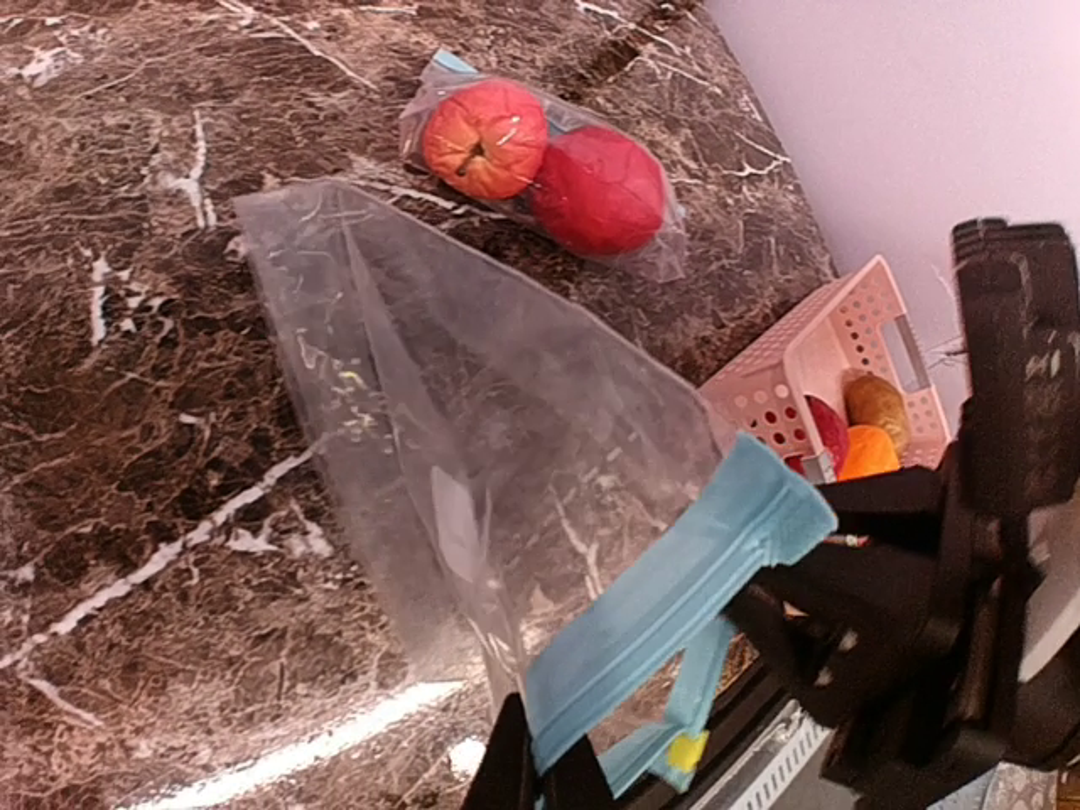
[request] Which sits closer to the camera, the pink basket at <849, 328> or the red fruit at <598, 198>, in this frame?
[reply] The red fruit
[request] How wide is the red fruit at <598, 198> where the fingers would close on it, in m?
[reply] 0.070 metres
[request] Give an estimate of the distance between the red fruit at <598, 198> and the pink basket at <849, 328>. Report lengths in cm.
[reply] 37.8 centimetres
